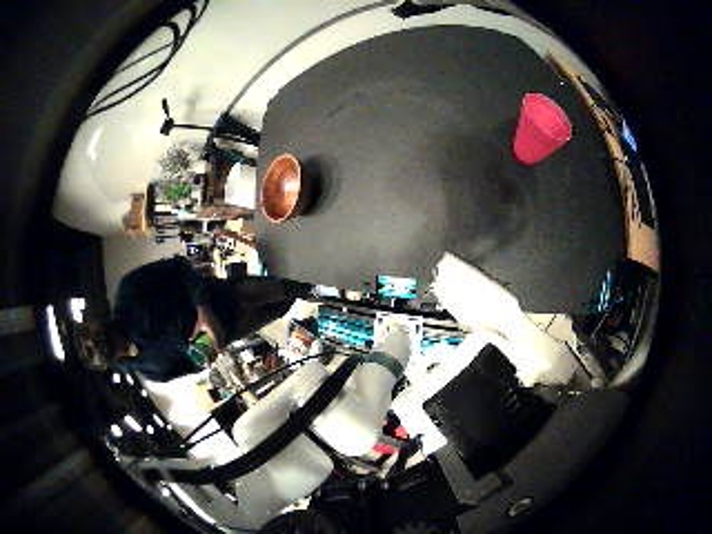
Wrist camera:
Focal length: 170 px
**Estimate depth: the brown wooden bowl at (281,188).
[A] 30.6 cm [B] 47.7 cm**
B

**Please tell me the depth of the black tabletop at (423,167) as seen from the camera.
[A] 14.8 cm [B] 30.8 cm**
B

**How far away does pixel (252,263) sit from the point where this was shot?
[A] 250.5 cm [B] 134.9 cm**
A

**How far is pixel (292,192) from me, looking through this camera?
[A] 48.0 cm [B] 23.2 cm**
A

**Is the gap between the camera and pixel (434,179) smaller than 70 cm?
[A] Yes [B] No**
A

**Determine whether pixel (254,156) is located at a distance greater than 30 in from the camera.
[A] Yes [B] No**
A

